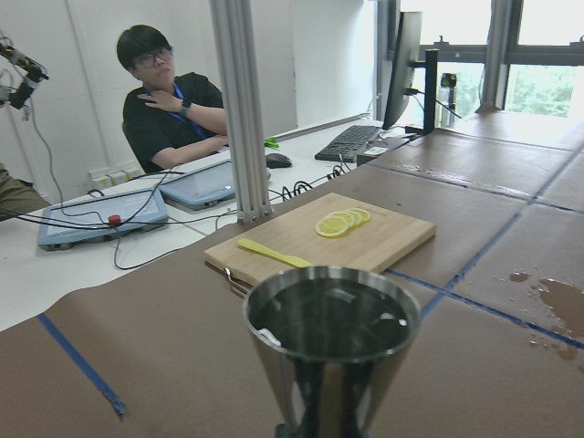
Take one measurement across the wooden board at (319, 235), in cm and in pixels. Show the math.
True span ≈ 38.6 cm
Opposite edges: (210, 247), (435, 224)
Span in the image = √((435 - 210)² + (247 - 224)²) = 226 px
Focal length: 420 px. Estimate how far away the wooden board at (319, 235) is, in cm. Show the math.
Depth = focal length × true span / span in the image = 420 × 38.6 / 226 = 71.7 cm
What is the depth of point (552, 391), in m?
0.431
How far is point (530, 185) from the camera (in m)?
0.921
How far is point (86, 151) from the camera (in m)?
2.429
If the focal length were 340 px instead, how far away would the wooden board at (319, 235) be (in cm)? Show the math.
Depth = focal length × true span / span in the image = 340 × 38.6 / 226 = 58.1 cm
